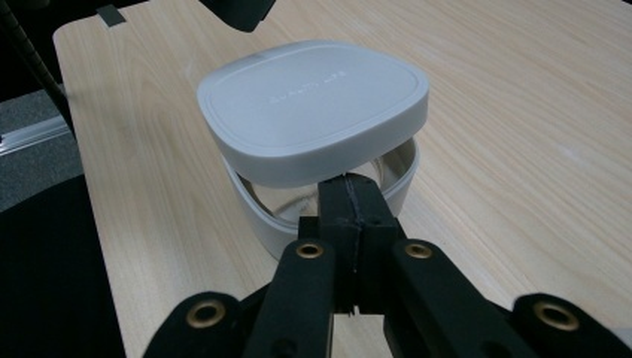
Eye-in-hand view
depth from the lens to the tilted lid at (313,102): 11cm
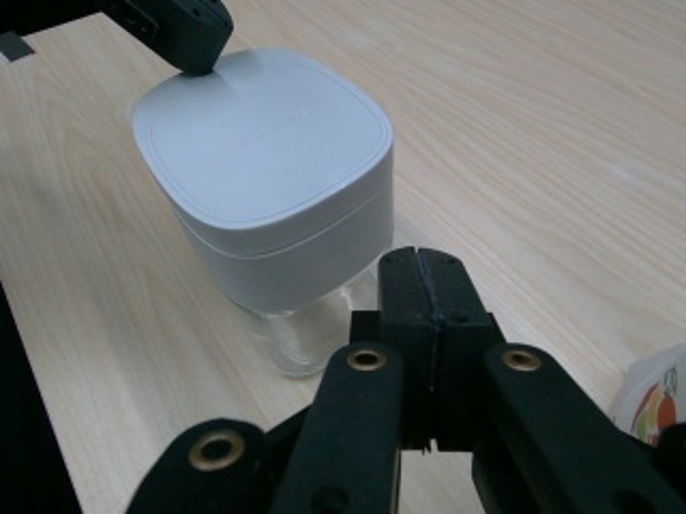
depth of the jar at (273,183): 14cm
